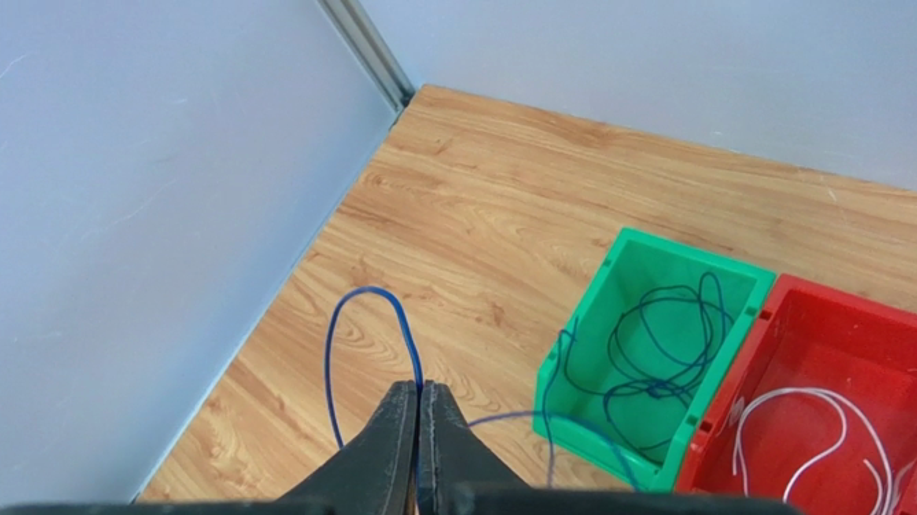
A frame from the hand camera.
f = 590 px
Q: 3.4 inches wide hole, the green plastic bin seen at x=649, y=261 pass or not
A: no
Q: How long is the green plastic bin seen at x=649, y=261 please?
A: 7.2 inches
